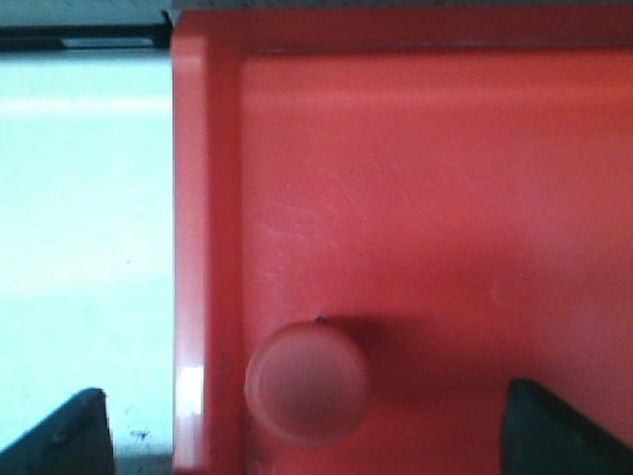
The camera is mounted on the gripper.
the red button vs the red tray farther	The red tray
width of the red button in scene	0.04 m
